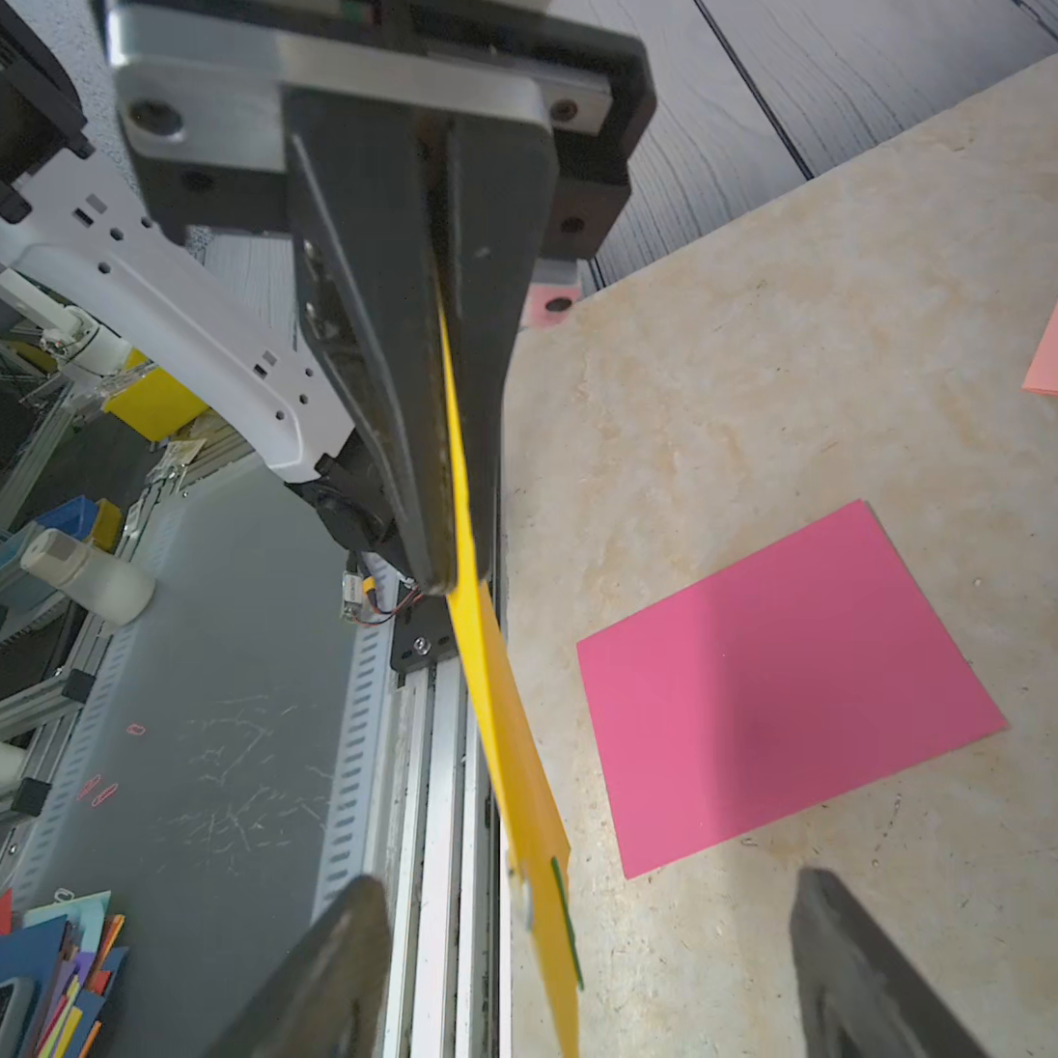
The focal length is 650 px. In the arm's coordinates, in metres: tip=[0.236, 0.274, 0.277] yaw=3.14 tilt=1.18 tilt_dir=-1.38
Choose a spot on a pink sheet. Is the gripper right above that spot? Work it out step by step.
Pink sheet: at (782, 685)
Going straight down, the gripper lands at: (851, 1014)
Error right in the image: about -0.005 m
Error up in the image: about 0.142 m
Image right, in the arm's axes = (cos(yaw), sin(yaw)) = (cos(3.14), sin(3.14)) = (-1.000, 0.002)
Image up, in the arm's axes = (-sin(yaw), cos(yaw)) = (-0.002, -1.000)
Move = error right * image right + error up * image up = -0.005 * (-1.000, 0.002) + 0.142 * (-0.002, -1.000) = (0.005, -0.142) m
Goal = tip + move = (0.236, 0.274) + (0.005, -0.142) = (0.241, 0.132) m
Distance to move = sqrt(0.005^2 + (-0.142)^2) = 0.142 m
Lined up (within 0.02 m)? 0.142 >= 0.02, so no
